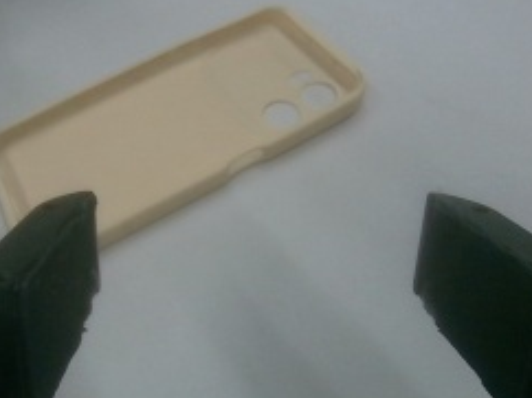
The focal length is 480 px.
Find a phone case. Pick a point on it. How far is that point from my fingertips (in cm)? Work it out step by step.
Where the fingertips would meet: at (252, 217), depth ≈ 11.2 cm
Phone case: at (159, 133), depth ≈ 22.3 cm
Forward = object depth - fingertip depth = 22.3 - 11.2 = 11.1 cm
Right of the fingertips ≈ -3.5 cm
Down from the fingertips ≈ -3.3 cm
Straight-line distance = sqrt(forward^2 + right^2 + down^2) = sqrt(11.1^2 + (-3.5)^2 + (-3.3)^2) = 12.1 cm
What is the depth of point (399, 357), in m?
0.16
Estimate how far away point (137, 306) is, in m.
0.18
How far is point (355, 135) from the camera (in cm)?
21.3
